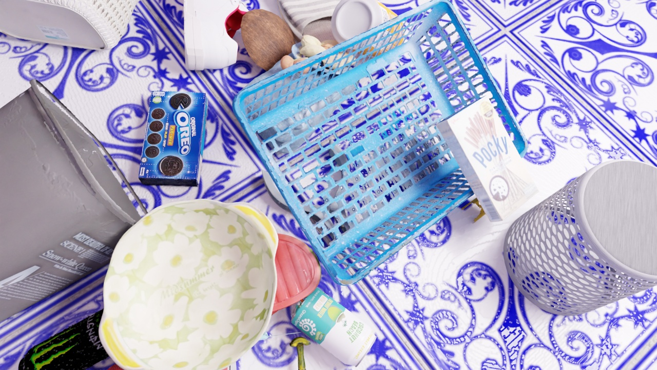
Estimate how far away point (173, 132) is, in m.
0.681
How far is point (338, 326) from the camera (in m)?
0.561
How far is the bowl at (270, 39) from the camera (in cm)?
75.3
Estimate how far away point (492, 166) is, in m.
0.608
